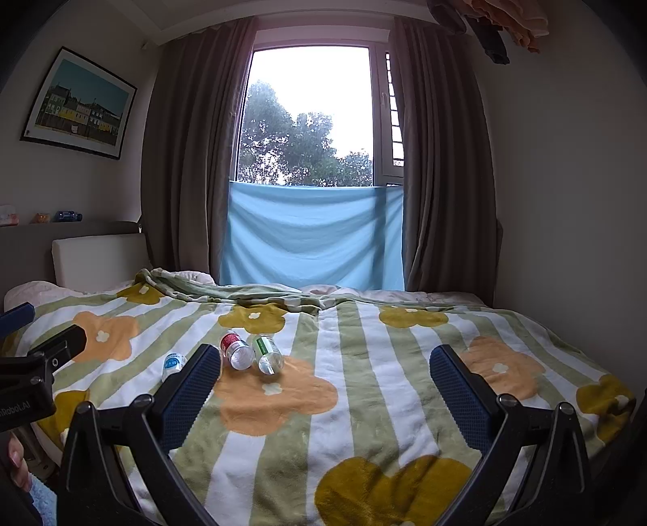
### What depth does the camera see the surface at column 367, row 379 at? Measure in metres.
0.523

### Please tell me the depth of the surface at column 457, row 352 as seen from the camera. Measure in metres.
0.583

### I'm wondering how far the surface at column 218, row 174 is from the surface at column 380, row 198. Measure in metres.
0.936

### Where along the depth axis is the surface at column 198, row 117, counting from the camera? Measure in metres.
1.071

